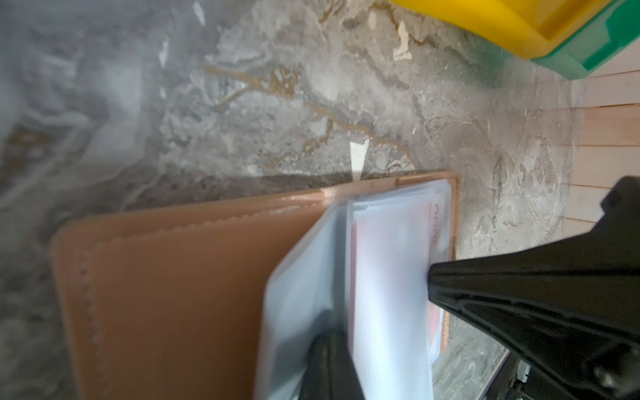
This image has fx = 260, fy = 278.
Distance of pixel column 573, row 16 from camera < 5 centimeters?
No

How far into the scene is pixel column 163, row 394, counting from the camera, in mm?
Approx. 66 millimeters

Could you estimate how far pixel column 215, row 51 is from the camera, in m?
Approx. 0.062 meters

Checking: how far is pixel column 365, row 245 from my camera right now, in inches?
Approx. 4.0 inches

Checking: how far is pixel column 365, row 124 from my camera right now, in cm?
Approx. 9.7 centimeters

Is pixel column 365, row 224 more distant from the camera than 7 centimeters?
Yes

